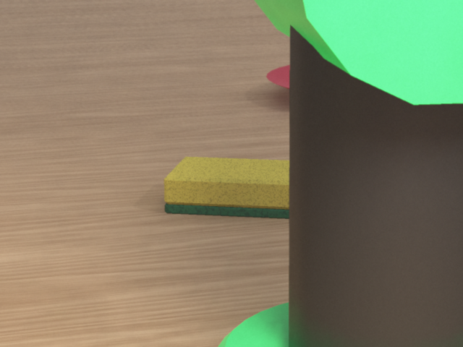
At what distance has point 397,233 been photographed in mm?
401

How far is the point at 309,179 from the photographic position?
0.414 m

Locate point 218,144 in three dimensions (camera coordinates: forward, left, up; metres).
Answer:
(0.946, 0.010, 0.023)

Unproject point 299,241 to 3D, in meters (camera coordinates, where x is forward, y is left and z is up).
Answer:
(0.426, -0.024, -0.024)

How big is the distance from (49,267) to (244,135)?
34.9 centimetres

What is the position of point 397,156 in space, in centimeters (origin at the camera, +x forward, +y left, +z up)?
(39.4, -5.5, 0.6)

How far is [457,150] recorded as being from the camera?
396 mm

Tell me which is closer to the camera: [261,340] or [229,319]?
[261,340]

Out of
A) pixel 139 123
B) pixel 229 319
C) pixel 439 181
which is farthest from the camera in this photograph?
pixel 139 123

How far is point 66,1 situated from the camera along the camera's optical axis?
1985 mm

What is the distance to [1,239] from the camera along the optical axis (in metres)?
0.707

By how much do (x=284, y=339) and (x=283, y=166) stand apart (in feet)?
1.048

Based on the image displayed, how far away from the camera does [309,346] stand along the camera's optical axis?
0.428 meters

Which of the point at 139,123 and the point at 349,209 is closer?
the point at 349,209

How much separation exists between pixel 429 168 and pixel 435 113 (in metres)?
0.019

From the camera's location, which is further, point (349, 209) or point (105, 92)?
point (105, 92)

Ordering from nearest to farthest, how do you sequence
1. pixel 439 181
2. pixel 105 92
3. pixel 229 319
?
pixel 439 181 → pixel 229 319 → pixel 105 92

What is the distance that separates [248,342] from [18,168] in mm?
450

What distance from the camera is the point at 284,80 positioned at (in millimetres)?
1135

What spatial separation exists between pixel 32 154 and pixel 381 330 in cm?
55.1

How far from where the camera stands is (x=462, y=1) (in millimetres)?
367

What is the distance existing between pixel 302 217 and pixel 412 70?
7.8cm

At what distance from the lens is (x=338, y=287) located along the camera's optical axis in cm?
41.3
